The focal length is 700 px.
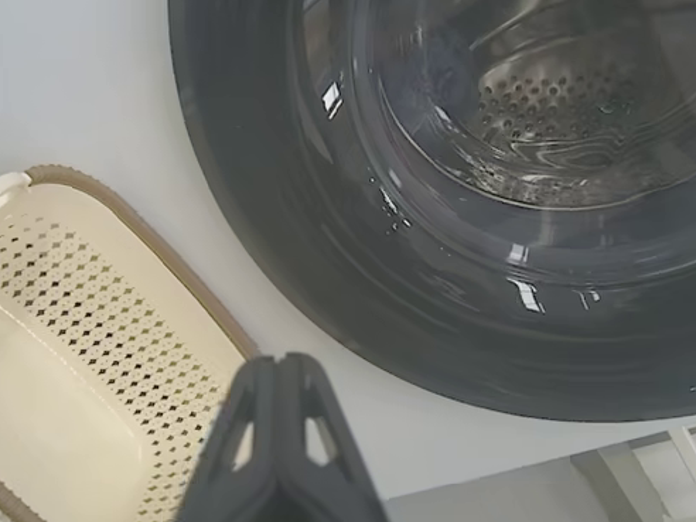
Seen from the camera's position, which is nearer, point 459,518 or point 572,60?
point 572,60

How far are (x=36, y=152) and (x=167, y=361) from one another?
193 mm

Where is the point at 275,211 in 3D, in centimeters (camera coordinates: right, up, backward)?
(-4.7, 3.1, -44.0)

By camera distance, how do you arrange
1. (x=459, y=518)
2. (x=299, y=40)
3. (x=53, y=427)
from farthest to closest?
(x=459, y=518) → (x=53, y=427) → (x=299, y=40)

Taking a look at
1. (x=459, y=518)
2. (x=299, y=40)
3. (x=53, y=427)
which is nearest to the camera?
(x=299, y=40)

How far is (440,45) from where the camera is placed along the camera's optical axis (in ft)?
1.400

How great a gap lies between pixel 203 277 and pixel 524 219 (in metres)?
0.239

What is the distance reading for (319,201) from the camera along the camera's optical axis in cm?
43.6

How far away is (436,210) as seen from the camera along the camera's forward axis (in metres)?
0.463

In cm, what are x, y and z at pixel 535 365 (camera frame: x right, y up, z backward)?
(12.3, -7.0, -47.4)

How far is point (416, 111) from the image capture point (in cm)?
44.3

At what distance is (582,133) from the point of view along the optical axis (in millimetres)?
441

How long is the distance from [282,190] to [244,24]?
10.2cm

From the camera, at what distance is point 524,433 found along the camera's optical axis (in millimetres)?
564

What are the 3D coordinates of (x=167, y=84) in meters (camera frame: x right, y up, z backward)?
(-0.116, 0.113, -0.441)

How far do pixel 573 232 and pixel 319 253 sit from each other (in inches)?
6.56

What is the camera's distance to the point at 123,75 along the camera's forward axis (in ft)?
1.457

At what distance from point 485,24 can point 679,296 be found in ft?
0.669

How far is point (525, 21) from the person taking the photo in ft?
1.353

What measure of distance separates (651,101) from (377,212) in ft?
0.569

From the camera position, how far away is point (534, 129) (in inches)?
17.53

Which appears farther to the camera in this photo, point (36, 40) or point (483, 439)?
point (483, 439)

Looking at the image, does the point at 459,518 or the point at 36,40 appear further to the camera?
the point at 459,518
